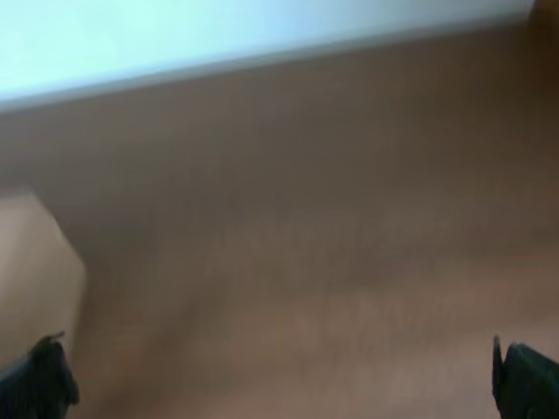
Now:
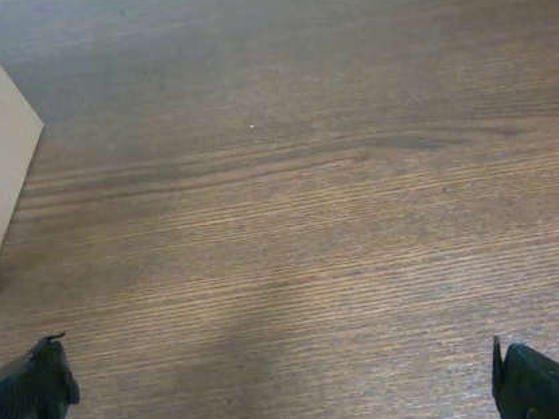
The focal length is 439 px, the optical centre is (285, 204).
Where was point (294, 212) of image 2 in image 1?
[278, 338]
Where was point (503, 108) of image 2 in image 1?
[426, 250]
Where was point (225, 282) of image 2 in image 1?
[230, 396]
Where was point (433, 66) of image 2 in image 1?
[376, 215]
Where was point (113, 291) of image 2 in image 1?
[149, 406]
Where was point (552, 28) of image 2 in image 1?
[463, 181]
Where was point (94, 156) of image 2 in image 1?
[127, 295]
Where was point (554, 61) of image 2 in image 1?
[463, 209]
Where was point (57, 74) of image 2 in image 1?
[91, 222]
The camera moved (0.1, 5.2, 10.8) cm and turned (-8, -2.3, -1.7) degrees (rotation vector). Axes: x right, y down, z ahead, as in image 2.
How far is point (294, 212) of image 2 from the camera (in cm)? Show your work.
Same point in image 1: (278, 338)
Lens distortion: small
With the camera's turn undone = (278, 338) rotated by (8, 2.3, 1.7) degrees = (293, 273)
Shift in y = 273 - 212 = 61 px
Pixels from centre = 273 - 204 = 69 px
Depth = (focal length * move down - pixels from centre * move ahead) / shift = (439 * 5.2 - 69 * 10.8) / 61 = (2282.8 - 745.2) / 61 = 1537.6 / 61 = 25.2 cm
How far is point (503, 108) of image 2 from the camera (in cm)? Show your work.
Same point in image 1: (426, 250)
Lens distortion: small
With the camera's turn undone = (426, 250) rotated by (8, 2.3, 1.7) degrees = (444, 193)
Shift in y = 193 - 108 = 85 px
Pixels from centre = 193 - 204 = -11 px
Depth = (focal length * move down - pixels from centre * move ahead) / shift = (439 * 5.2 - (-11) * 10.8) / 85 = (2282.8 - (-118.8)) / 85 = 2401.6 / 85 = 28.3 cm
